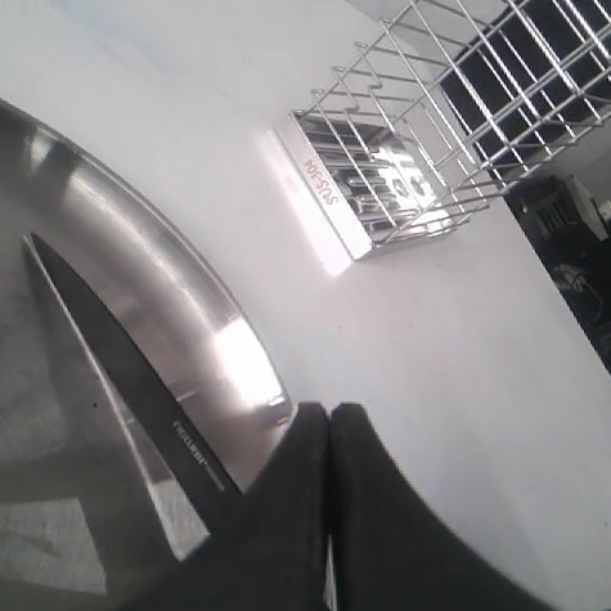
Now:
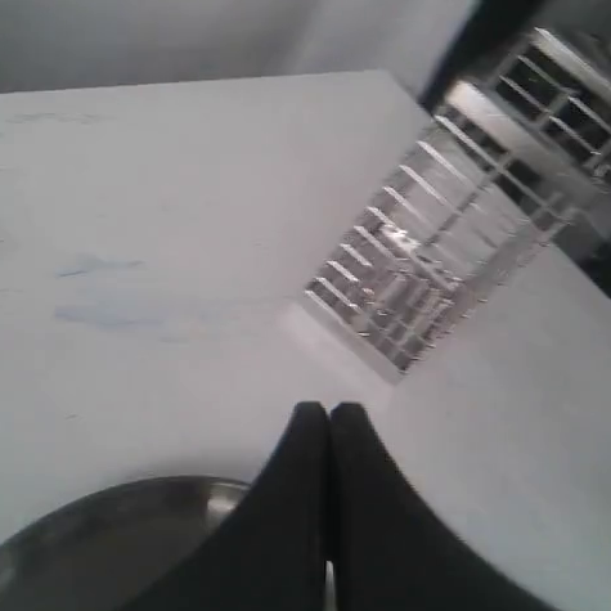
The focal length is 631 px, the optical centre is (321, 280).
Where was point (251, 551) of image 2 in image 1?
on the gripper
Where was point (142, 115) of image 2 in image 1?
out of view
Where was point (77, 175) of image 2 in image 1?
out of view
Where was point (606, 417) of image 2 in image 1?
[563, 432]
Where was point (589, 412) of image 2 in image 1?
[547, 417]
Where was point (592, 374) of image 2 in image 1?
[556, 389]
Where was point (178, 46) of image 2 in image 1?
out of view
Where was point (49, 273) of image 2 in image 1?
out of view
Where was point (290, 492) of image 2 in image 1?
on the gripper
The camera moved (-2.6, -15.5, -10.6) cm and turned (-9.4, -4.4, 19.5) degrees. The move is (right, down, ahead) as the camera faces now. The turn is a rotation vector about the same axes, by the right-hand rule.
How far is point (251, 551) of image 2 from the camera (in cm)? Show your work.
Match in image 1: it moves with the camera, so can't triangulate
Estimated depth ≈ 7.0 cm
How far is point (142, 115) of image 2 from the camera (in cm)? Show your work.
Match in image 1: out of view, so can't triangulate
Estimated depth ≈ 52.4 cm
